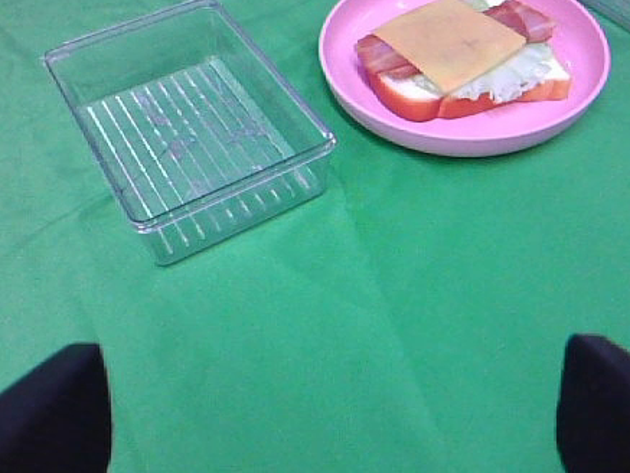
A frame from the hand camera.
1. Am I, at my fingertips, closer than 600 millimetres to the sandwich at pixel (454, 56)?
yes
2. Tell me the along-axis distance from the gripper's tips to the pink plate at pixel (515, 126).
approximately 15.2 inches
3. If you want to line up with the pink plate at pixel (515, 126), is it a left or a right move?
right
